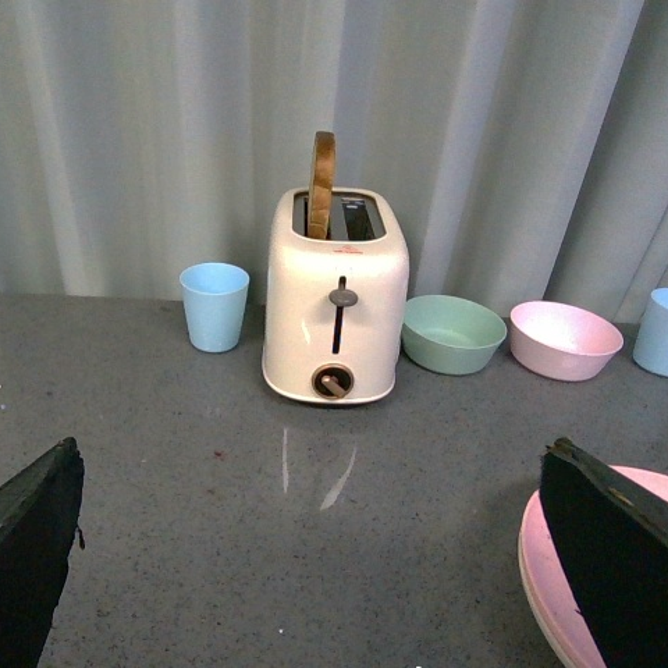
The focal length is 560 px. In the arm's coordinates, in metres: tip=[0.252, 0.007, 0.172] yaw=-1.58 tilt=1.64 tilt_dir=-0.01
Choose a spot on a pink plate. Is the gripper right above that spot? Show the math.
Pink plate: at (546, 585)
Going straight down, the gripper lands: below the image
Offset right in the image ~ 0.196 m
Offset up in the image ~ 0.185 m
Image right, in the arm's axes = (cos(yaw), sin(yaw)) = (cos(-1.58), sin(-1.58)) = (-0.009, -1.000)
Image up, in the arm's axes = (-sin(yaw), cos(yaw)) = (1.000, -0.009)
Move = offset right * image right + offset up * image up = 0.196 * (-0.009, -1.000) + 0.185 * (1.000, -0.009) = (0.183, -0.198) m
Goal = tip + move = (0.252, 0.007) + (0.183, -0.198) = (0.435, -0.191) m
Distance to move = sqrt(0.183**2 + (-0.198)**2) = 0.270 m
Lined up (within 0.02 m)? 0.270 >= 0.02, so no
